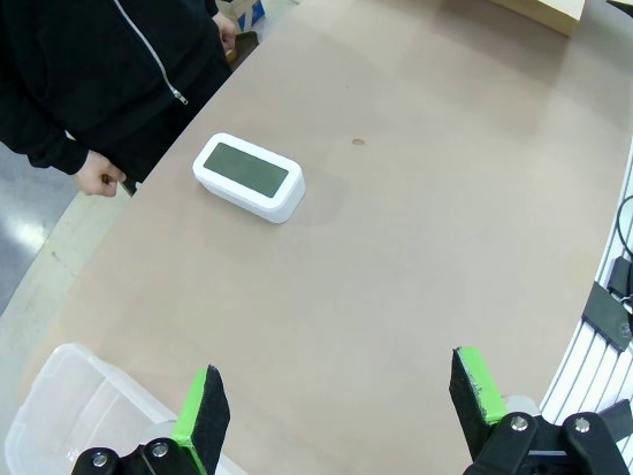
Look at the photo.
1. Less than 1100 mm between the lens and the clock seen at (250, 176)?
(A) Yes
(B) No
A
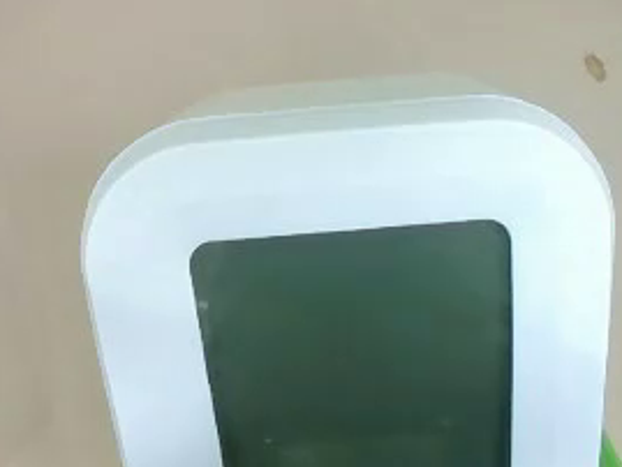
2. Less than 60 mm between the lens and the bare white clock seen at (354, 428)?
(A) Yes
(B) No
B
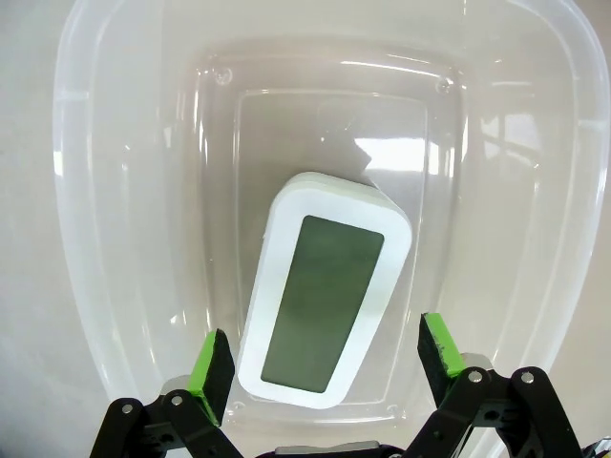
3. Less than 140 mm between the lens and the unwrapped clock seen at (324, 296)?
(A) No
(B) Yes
A
